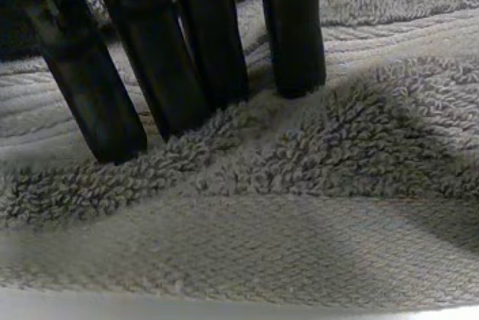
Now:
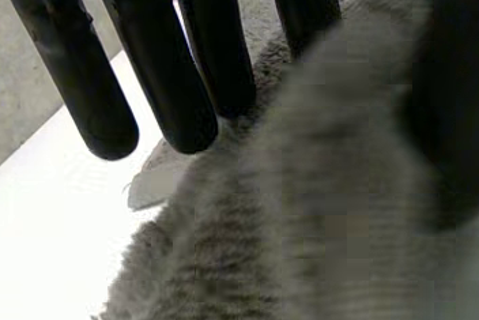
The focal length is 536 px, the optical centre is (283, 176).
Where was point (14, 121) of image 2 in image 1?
out of view
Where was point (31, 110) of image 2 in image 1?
out of view
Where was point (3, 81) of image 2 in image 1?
out of view
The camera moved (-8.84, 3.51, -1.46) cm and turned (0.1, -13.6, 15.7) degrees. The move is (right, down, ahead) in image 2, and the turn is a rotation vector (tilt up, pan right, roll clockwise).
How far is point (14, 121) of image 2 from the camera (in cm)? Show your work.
In image 1: out of view, so can't triangulate
Depth by eye ≈ 60.1 cm
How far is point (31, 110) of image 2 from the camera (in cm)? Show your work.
In image 1: out of view, so can't triangulate
Depth by eye ≈ 60.8 cm
